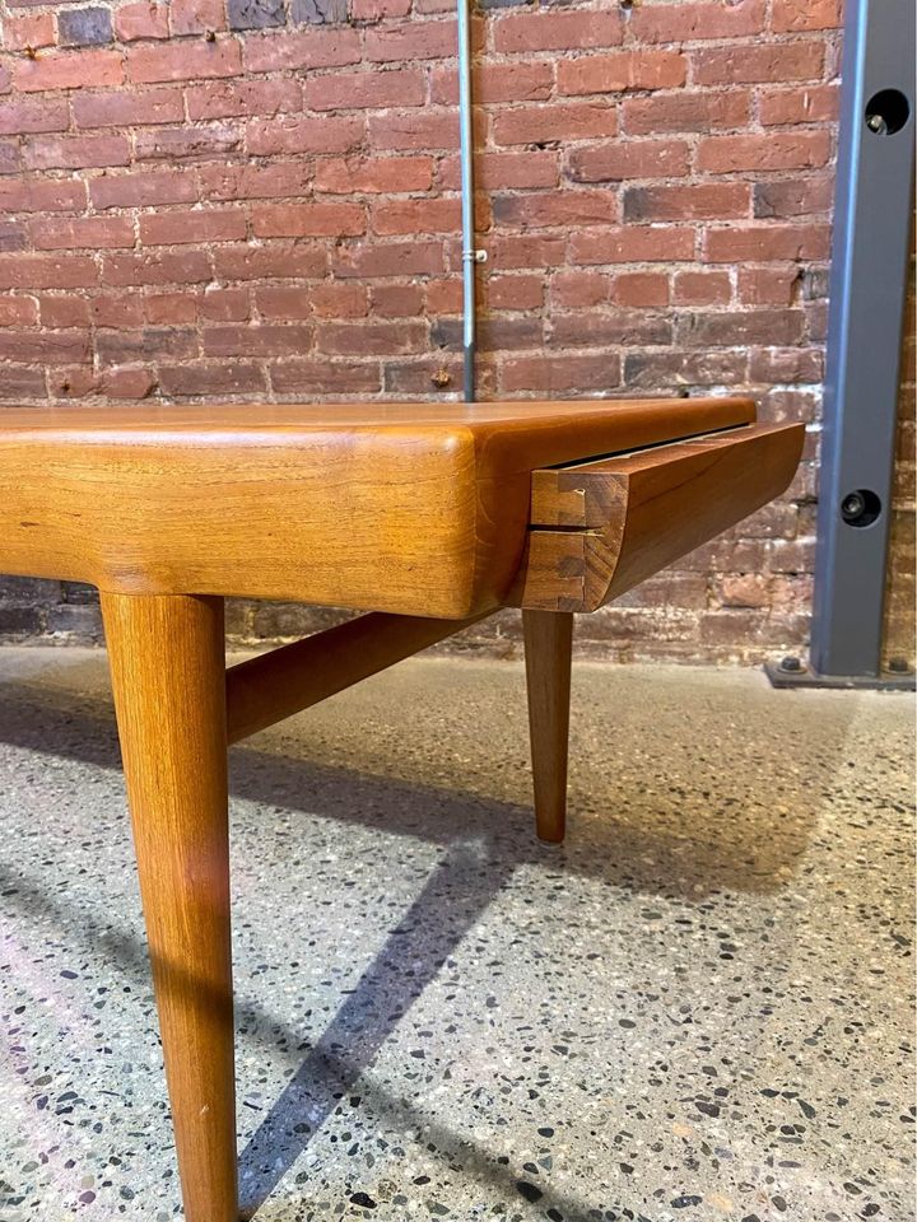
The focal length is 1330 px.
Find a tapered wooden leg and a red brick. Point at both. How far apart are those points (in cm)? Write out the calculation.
Tapered wooden leg: pixel (548, 716), depth ≈ 162.3 cm
Red brick: pixel (763, 152), depth ≈ 217.8 cm
Offset across the image ≈ 96.4 cm
Depth offset = 217.8 - 162.3 = 55.5 cm
Straight-line distance = √(offset across the image² + depth offset²) = √(96.4² + 55.5²) = 111.2 cm
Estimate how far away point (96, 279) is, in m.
2.45
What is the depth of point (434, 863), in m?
1.64
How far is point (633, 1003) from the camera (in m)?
1.37
